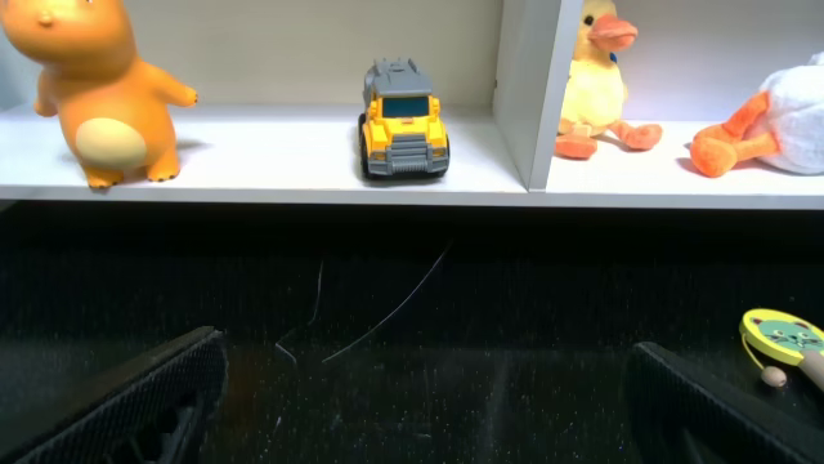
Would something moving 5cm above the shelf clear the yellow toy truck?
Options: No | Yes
No
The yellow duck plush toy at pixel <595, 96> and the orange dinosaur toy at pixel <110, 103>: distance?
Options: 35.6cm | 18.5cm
35.6cm
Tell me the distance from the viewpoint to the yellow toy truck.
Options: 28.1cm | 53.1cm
28.1cm
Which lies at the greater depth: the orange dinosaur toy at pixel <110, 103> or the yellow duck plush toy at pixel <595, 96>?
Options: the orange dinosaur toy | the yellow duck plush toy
the yellow duck plush toy
